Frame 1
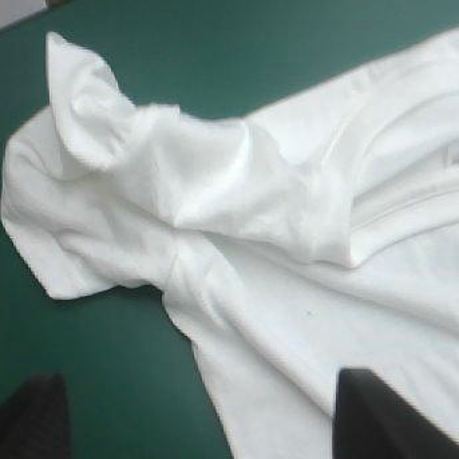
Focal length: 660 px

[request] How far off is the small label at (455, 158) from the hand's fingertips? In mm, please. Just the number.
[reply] 297
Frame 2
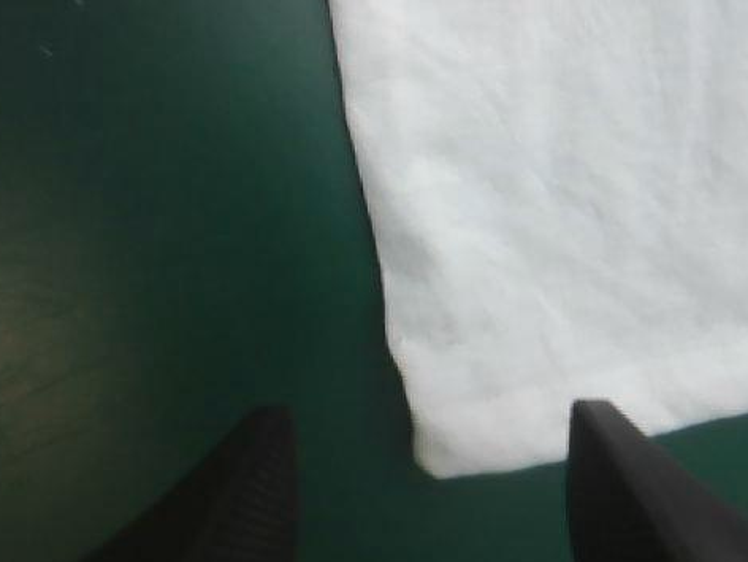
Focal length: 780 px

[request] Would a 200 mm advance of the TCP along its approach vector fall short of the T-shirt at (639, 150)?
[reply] no
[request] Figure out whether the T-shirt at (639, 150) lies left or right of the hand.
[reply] right
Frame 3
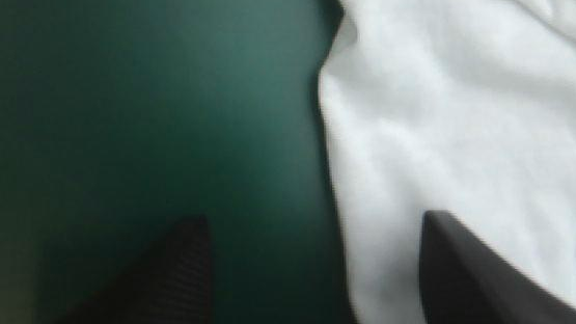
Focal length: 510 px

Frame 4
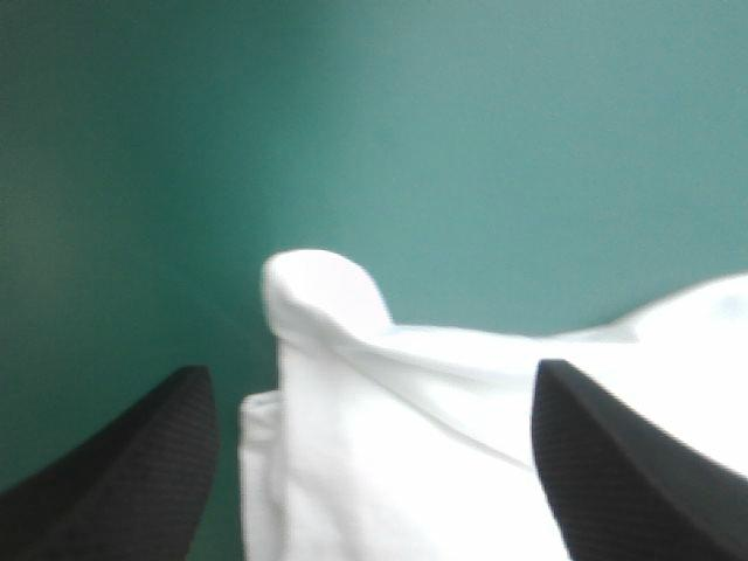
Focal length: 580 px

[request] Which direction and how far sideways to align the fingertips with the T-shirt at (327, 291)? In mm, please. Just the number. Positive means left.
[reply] 19
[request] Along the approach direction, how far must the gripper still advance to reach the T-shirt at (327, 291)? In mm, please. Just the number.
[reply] 128
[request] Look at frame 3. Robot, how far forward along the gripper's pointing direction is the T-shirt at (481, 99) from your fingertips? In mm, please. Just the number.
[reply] 34
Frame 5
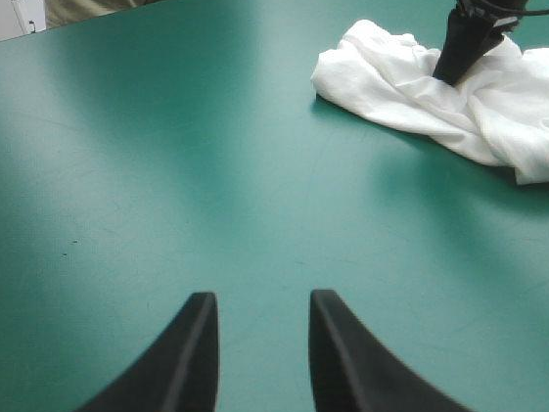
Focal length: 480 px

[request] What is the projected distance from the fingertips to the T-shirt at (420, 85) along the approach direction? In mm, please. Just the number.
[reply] 382
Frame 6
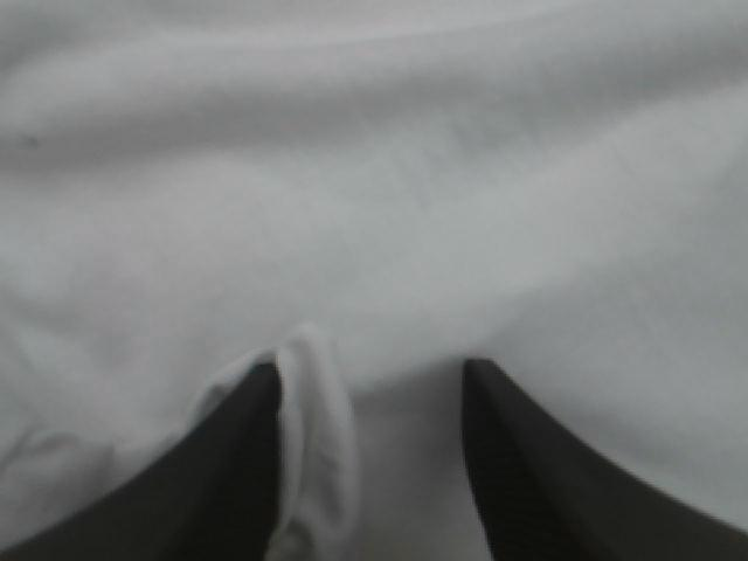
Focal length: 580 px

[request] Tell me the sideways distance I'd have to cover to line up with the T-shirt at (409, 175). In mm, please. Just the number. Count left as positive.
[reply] -8
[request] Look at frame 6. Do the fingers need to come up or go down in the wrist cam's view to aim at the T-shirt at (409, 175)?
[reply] up
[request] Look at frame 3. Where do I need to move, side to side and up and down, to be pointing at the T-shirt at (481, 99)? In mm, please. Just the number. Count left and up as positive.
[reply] (-46, 26)
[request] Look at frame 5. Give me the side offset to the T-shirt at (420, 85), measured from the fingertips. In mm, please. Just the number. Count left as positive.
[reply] -159
